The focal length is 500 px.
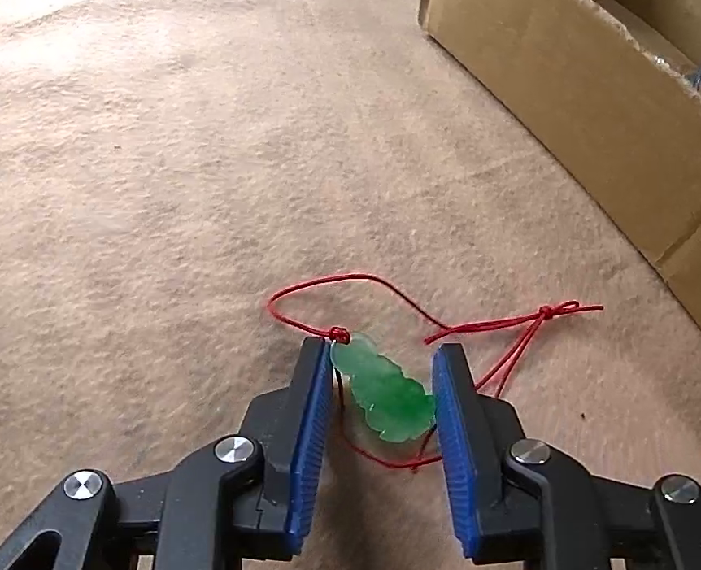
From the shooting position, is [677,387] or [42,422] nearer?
[42,422]

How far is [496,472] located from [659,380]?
94 millimetres

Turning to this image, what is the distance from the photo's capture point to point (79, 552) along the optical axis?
55 millimetres

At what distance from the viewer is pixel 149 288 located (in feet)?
0.438

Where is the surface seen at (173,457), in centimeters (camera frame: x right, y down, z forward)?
(-4.4, 4.3, 11.4)

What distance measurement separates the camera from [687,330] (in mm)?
144

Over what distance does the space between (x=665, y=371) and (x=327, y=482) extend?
0.109 metres

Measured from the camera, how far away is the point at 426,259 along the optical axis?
0.148 meters

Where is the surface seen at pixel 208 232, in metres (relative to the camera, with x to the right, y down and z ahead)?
(-0.042, -0.015, 0.144)

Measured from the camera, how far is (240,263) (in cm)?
14.1

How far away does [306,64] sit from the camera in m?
0.184

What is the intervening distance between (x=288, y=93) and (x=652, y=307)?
0.150 m

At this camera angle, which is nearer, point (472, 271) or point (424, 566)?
point (424, 566)

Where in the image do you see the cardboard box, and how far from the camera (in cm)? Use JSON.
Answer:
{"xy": [687, 171], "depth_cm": 11.9}

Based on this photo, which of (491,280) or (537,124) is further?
(537,124)

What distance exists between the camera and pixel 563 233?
158mm

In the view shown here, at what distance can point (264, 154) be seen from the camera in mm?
160

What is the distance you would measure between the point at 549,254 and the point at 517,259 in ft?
0.040

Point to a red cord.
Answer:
(482,327)

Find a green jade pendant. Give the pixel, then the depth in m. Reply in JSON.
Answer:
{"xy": [384, 389], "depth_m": 0.120}
